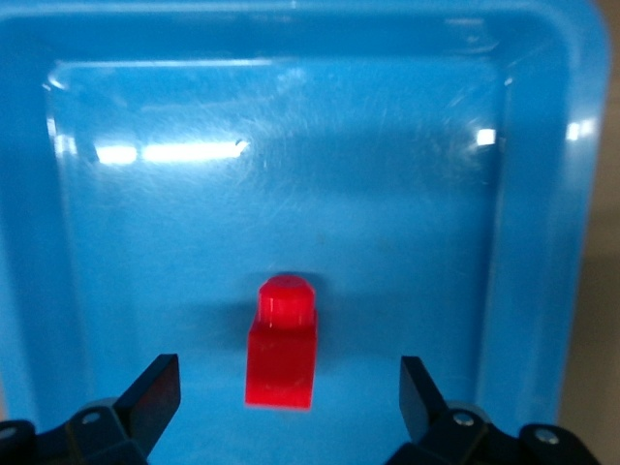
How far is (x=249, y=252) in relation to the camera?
190 millimetres

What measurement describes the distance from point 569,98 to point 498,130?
0.031 metres

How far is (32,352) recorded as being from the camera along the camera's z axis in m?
0.178

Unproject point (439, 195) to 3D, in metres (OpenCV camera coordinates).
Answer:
(0.062, -0.020, 0.183)

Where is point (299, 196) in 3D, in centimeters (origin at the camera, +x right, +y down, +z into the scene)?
(-0.6, -2.0, 18.4)

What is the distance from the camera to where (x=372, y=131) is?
0.581 ft

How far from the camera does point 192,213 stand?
0.610ft

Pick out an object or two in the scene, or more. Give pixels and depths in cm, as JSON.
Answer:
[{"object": "red block", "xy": [284, 341], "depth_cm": 16.5}]

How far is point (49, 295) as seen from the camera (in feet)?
0.601

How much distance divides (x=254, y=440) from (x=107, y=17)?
0.219 m

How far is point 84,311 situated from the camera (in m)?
0.196

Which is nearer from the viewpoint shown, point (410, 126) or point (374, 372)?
point (410, 126)

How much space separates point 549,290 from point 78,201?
0.743 ft

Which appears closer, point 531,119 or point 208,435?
point 531,119

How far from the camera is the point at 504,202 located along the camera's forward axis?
0.181 metres

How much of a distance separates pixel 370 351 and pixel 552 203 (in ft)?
0.367

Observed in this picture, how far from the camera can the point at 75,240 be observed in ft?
0.619

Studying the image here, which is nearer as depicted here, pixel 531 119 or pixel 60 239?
pixel 531 119
